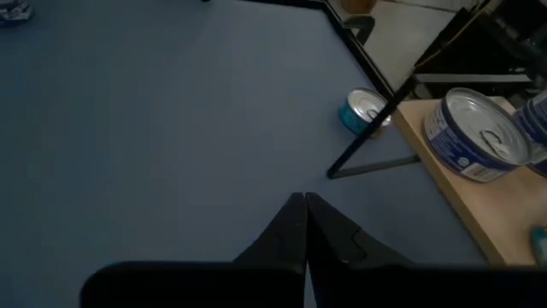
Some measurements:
Q1. Estimate the left/right move needed to align the gripper with the blue-labelled can at (477,140). Tell me briefly.
A1. From here, 0.151 meters to the right.

Q2. From the tips of the fingers, how far forward along the approach axis is the blue-labelled can at (477,140)? Tell me briefly.
A2. Roughly 0.117 meters.

